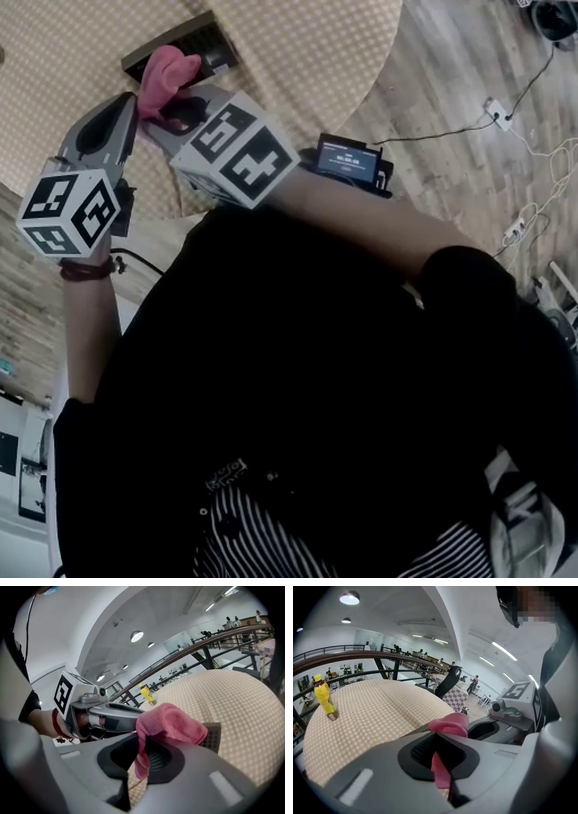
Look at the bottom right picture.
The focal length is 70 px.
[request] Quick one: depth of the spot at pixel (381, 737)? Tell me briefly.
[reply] Depth: 0.7 feet.
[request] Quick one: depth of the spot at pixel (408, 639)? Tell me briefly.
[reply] Depth: 17.9 feet.
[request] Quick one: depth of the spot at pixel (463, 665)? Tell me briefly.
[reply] Depth: 19.7 feet.
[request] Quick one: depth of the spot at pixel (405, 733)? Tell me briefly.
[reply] Depth: 0.9 feet.
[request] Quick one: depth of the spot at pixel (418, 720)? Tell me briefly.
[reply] Depth: 1.2 feet.
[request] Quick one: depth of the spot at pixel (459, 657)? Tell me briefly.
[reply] Depth: 15.6 feet.
